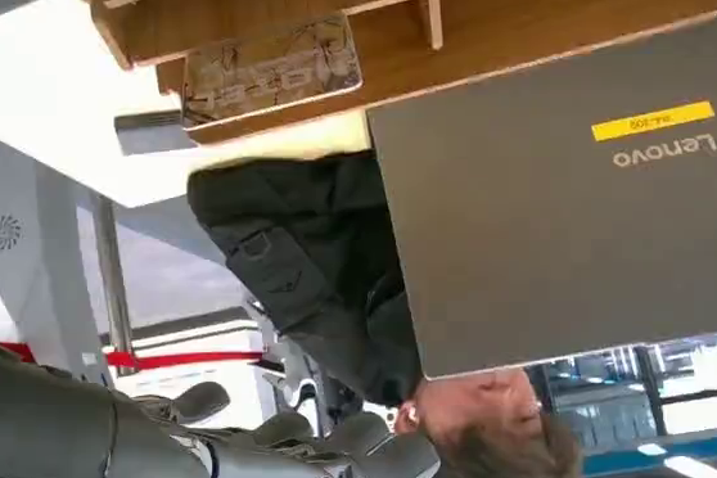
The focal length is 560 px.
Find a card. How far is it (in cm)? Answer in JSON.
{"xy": [269, 68], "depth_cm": 17.2}
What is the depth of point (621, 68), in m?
0.391
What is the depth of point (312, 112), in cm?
20.5
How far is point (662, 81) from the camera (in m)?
0.383
